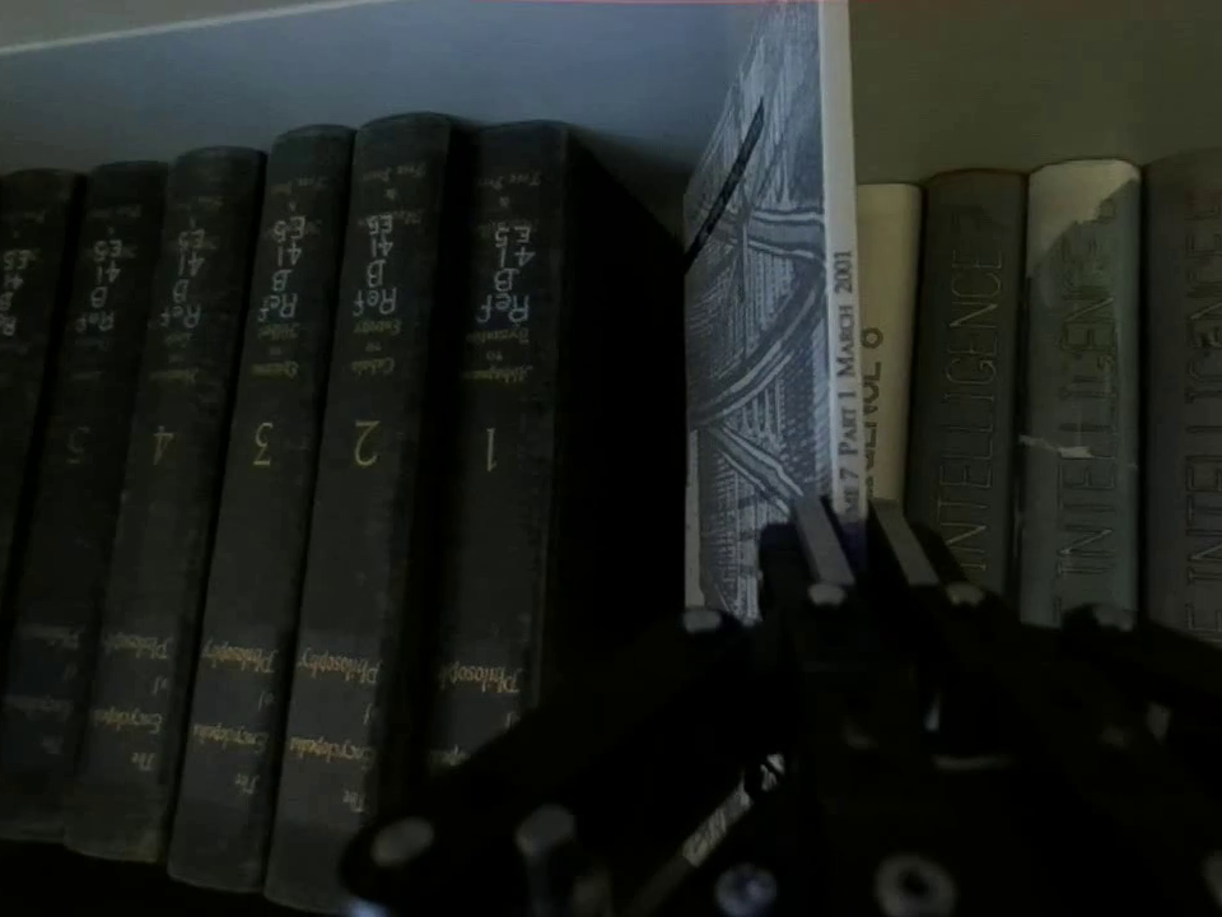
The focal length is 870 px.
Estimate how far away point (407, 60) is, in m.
0.302
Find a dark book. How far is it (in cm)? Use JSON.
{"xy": [120, 804], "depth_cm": 32.4}
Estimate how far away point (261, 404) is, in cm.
33.2
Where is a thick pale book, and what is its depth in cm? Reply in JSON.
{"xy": [1082, 320], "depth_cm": 32.0}
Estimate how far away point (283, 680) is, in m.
0.309
